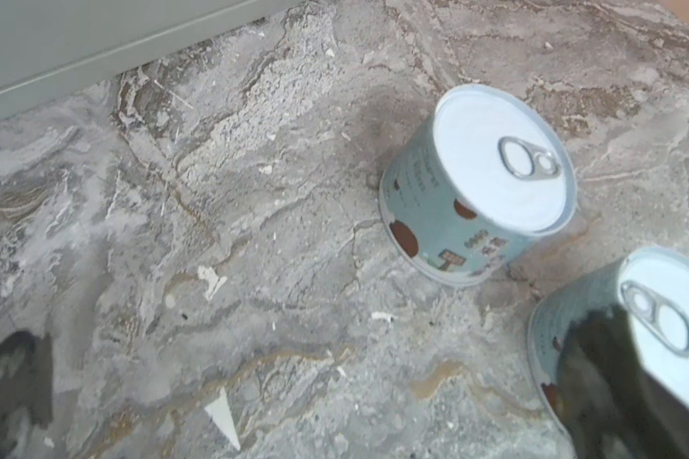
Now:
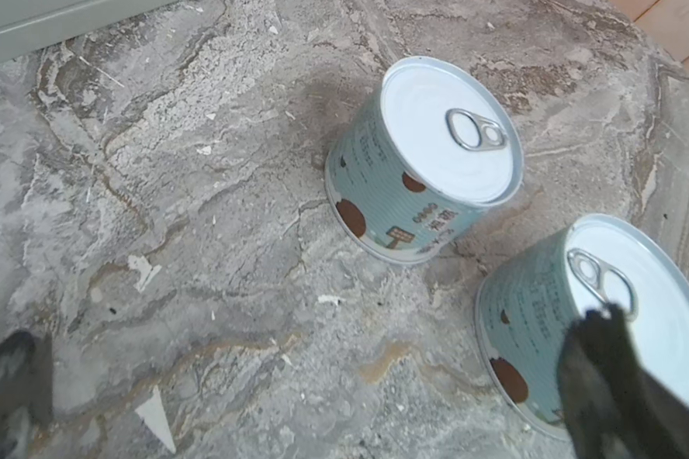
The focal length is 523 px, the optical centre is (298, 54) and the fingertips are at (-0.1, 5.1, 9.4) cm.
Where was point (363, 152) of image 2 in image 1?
[416, 177]
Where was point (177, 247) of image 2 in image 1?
[241, 260]
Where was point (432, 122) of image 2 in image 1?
[484, 150]
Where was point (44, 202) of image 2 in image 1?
[125, 215]
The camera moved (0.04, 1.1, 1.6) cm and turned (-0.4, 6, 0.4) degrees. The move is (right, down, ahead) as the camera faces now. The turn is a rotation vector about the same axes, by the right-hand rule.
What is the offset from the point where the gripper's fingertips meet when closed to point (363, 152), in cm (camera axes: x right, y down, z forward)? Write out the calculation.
Match in image 1: (416, 177)
Lens distortion: small, but non-square pixels can throw off triangulation
Estimated depth: about 23.7 cm
Right of the camera: about 2.9 cm
Down from the camera: about 4.1 cm
Offset = (right, down, depth) - fingertips = (2.9, 4.1, 23.7) - (-0.1, 5.1, 9.4) = (3.0, -1.0, 14.3) cm
Between the fingers? no
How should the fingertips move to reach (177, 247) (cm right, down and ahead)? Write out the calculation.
Match in image 1: (241, 260)
Lens distortion: small, but non-square pixels can throw off triangulation
Estimated depth: about 22.0 cm
Right of the camera: about -5.1 cm
Down from the camera: about 7.6 cm
Offset = (right, down, depth) - fingertips = (-5.1, 7.6, 22.0) - (-0.1, 5.1, 9.4) = (-5.0, 2.5, 12.6) cm
Between the fingers? no
